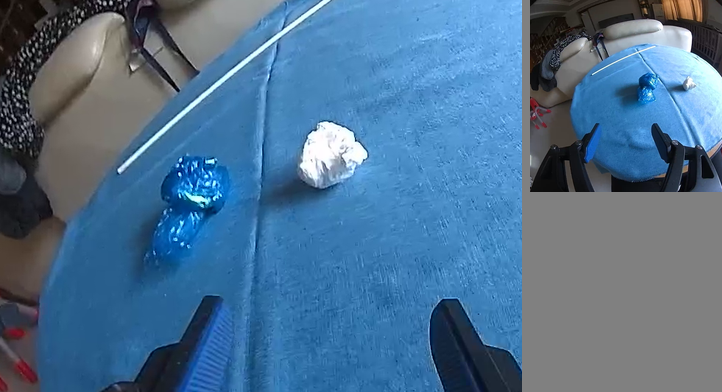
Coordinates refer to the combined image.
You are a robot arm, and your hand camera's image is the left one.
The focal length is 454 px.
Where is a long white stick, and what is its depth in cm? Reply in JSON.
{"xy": [239, 67], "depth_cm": 77.9}
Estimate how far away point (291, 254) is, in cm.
36.7
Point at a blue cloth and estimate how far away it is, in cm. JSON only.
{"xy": [504, 109], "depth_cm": 34.7}
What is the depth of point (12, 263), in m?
1.628
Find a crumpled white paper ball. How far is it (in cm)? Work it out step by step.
Position in the image: (330, 155)
Edge pixels: (306, 182), (351, 130)
Apparent span = √((351 − 306)² + (182 − 130)²) = 69 px
Actual span ≈ 5.9 cm
Distance = focal length × actual span / apparent span = 454 × 5.9 / 69 = 38.8 cm
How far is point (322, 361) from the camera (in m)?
0.279
